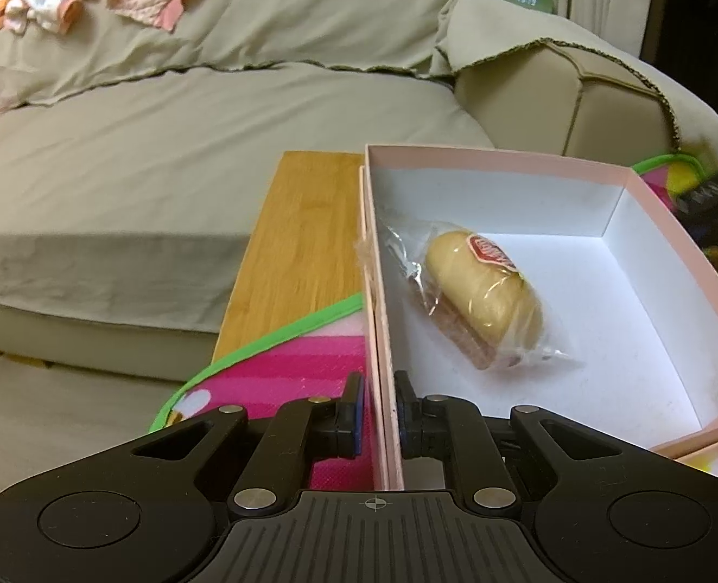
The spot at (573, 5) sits 63.6 cm from the camera.
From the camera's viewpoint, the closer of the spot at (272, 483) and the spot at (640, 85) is the spot at (272, 483).
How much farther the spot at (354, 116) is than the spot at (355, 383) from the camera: 47.1 cm.
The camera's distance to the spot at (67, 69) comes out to 73.5 cm.
